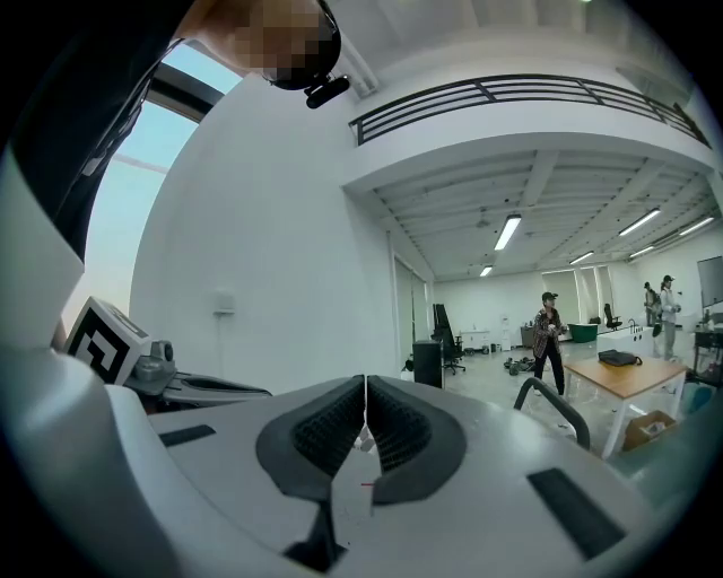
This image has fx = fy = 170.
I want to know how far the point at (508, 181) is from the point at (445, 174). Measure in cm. 84.4 centimeters.
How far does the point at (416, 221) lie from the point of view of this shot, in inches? 102.0 inches.
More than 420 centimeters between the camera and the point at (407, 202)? No.
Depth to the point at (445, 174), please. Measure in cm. 156.2 centimeters.
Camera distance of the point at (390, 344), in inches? 82.7 inches.
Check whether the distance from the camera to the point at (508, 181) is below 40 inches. No.
